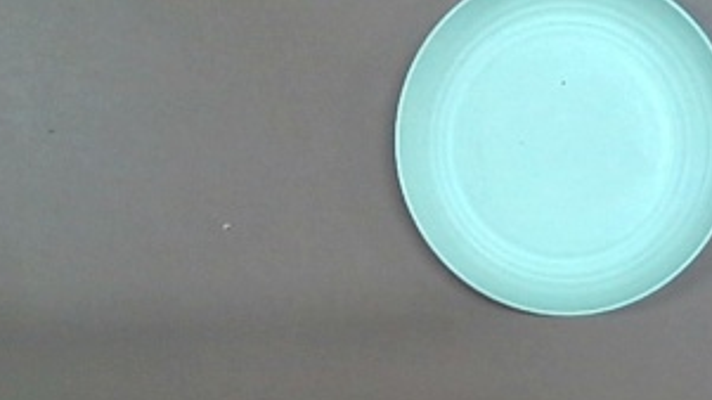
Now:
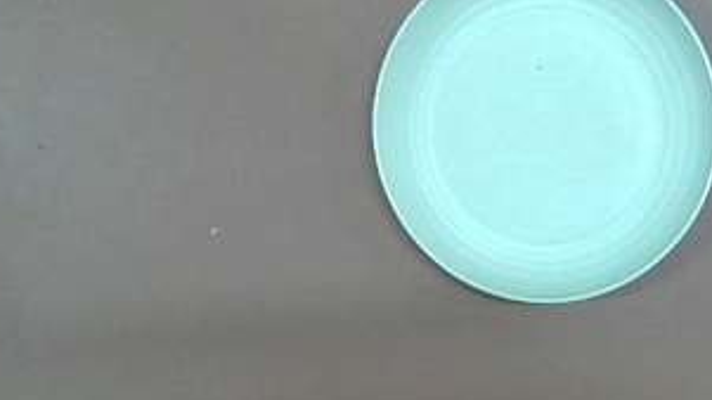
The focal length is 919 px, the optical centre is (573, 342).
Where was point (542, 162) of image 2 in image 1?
[561, 175]
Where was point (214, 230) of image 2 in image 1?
[226, 225]
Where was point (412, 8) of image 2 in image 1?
[440, 16]
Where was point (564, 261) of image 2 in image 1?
[576, 275]
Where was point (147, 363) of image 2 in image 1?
[149, 355]
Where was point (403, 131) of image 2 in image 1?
[424, 137]
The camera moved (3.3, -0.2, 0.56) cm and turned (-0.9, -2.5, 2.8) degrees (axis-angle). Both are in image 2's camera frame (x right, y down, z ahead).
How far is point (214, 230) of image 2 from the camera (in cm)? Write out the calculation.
In image 1: (226, 225)
Lens distortion: small
With the camera's turn undone = (226, 225) rotated by (0.9, 2.5, -2.8) degrees = (265, 228)
Shift in x = 265 − 214 = 51 px
Pixels from centre = 265 − 573 = -308 px
Depth = (focal length × move right − pixels from centre × move ahead) ÷ shift = (919 × 3.3 − (-308) × 0.56) ÷ 51 = (3032.7 − (-172.48)) ÷ 51 = 3205.18 ÷ 51 = 62.8 cm
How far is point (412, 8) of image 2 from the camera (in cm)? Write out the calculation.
In image 1: (440, 16)
Lens distortion: small
With the camera's turn undone = (440, 16) rotated by (0.9, 2.5, -2.8) degrees = (464, 8)
Shift in x = 464 − 412 = 52 px
Pixels from centre = 464 − 573 = -109 px
Depth = (focal length × move right − pixels from centre × move ahead) ÷ shift = (919 × 3.3 − (-109) × 0.56) ÷ 52 = (3032.7 − (-61.04)) ÷ 52 = 3093.74 ÷ 52 = 59.5 cm
